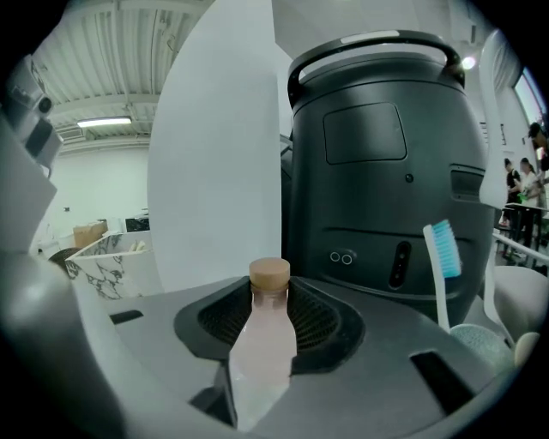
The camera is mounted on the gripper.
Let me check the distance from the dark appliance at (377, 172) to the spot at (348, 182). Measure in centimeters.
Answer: 5.6
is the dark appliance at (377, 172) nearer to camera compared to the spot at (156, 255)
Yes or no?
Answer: no
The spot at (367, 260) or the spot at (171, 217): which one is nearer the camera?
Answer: spot at (171, 217)
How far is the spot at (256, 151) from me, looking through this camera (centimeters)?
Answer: 23.1
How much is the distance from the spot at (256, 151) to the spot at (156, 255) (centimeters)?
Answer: 23.9
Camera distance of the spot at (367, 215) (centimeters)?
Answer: 20.8
